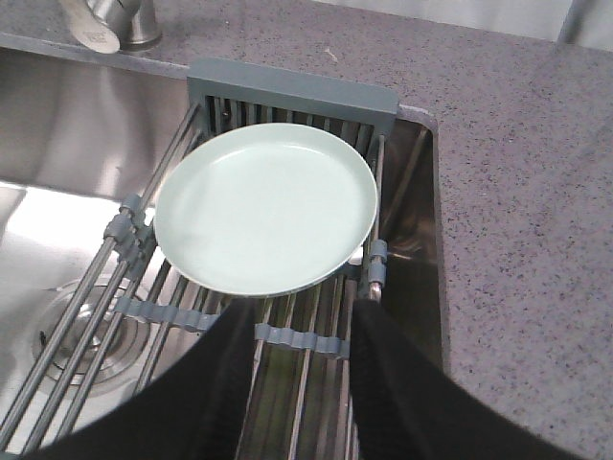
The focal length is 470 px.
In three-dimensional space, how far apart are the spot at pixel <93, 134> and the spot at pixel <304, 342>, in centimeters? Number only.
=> 33.6
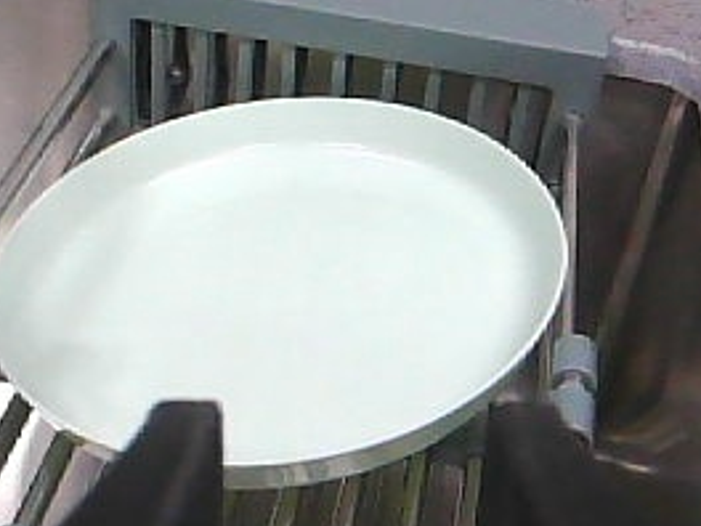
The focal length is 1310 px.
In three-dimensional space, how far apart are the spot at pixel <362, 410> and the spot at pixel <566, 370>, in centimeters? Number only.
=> 6.5
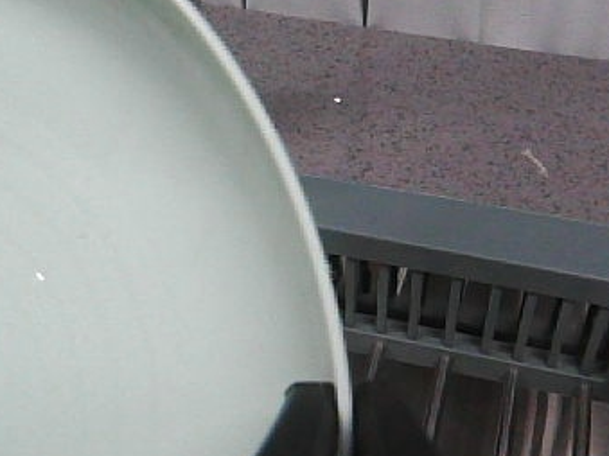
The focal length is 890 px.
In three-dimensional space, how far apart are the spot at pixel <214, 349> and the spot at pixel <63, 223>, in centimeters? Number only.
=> 3.7
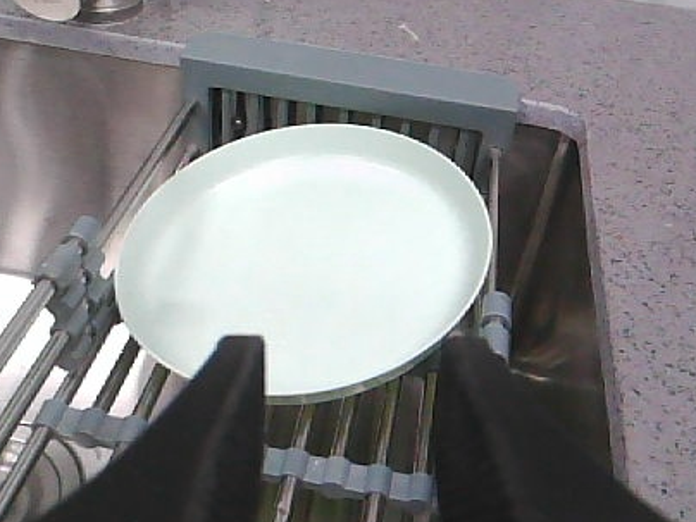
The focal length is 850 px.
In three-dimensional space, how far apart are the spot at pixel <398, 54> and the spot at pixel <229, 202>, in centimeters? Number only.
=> 13.9
